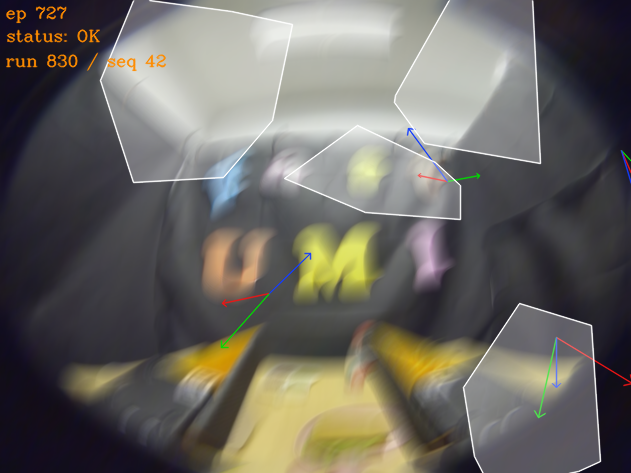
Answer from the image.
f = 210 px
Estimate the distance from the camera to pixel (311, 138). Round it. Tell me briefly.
Depth: 129 cm.
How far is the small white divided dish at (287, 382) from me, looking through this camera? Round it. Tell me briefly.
Approximately 50 cm.
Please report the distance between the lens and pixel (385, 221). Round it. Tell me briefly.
About 105 cm from the camera.
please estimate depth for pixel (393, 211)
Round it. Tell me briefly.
Approximately 107 cm.
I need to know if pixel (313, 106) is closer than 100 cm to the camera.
nope
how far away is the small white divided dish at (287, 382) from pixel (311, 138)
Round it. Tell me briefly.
Best guess: 151 cm.
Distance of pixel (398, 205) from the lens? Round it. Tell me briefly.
107 cm.
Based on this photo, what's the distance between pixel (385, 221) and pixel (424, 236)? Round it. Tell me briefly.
23 cm
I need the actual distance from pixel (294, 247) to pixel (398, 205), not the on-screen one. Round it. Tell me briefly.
Looks like 61 cm.
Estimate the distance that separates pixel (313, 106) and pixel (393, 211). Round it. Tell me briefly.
148 cm or so.
